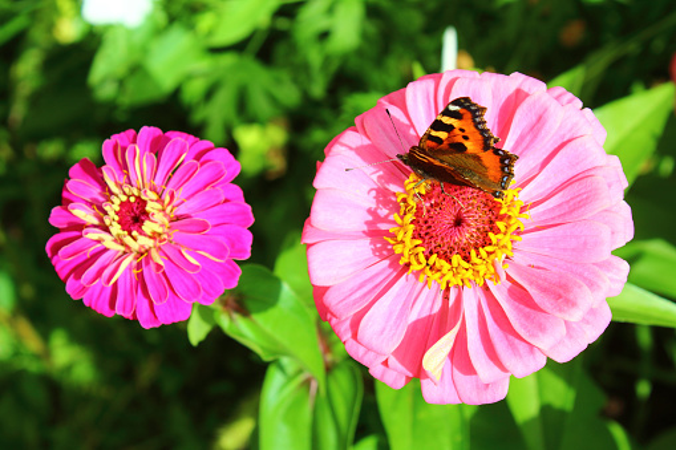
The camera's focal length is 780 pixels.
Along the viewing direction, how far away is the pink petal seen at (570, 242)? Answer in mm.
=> 218
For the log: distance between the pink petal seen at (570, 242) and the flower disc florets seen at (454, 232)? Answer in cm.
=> 3.3
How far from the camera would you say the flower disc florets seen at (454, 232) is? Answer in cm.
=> 22.9
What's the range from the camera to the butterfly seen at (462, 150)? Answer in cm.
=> 21.0
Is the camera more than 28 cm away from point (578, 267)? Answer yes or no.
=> no
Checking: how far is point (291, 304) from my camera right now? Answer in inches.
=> 9.5
